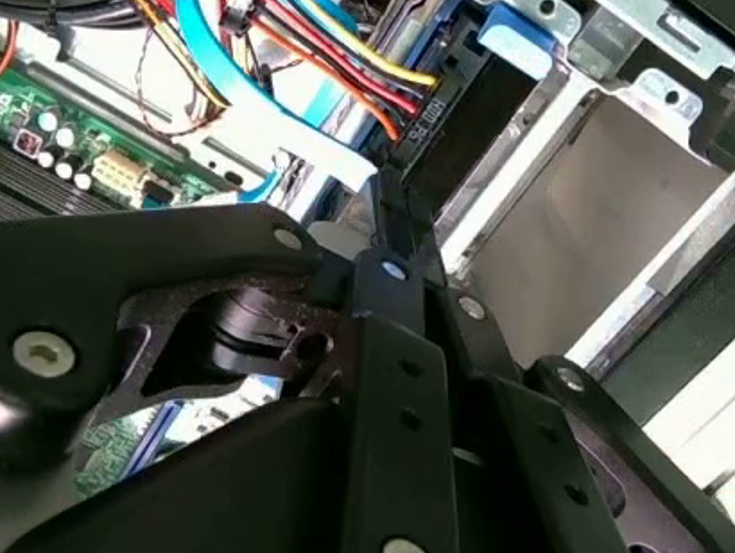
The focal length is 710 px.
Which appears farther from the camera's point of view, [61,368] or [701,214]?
[701,214]

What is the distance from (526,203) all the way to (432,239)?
19.0 cm

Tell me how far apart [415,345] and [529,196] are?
237 millimetres

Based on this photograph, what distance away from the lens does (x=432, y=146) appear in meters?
0.17

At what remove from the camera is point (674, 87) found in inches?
6.32

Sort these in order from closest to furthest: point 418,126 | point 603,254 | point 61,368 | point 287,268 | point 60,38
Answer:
1. point 61,368
2. point 287,268
3. point 418,126
4. point 603,254
5. point 60,38

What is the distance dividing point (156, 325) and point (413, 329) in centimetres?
4.0

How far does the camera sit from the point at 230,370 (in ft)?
0.38

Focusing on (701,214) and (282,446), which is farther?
(701,214)

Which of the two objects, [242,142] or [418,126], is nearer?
[418,126]

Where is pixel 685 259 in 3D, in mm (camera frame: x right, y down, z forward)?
(75, -4, 170)

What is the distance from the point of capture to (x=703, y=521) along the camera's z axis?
0.327ft

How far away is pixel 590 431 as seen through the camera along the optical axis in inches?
4.44

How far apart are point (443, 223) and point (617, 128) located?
0.405ft

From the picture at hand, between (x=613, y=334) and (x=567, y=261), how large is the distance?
0.09 meters

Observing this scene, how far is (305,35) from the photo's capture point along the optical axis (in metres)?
0.16

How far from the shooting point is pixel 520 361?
256 mm

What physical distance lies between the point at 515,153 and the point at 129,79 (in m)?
0.20

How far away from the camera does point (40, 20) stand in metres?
0.25

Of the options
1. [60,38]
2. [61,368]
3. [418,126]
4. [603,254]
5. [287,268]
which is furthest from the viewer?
[60,38]

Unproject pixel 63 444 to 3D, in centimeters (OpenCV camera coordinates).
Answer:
(-3.0, 1.7, 7.0)

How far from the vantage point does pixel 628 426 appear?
119 millimetres

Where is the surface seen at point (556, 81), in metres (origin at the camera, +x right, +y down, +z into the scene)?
(0.044, -0.046, 0.167)
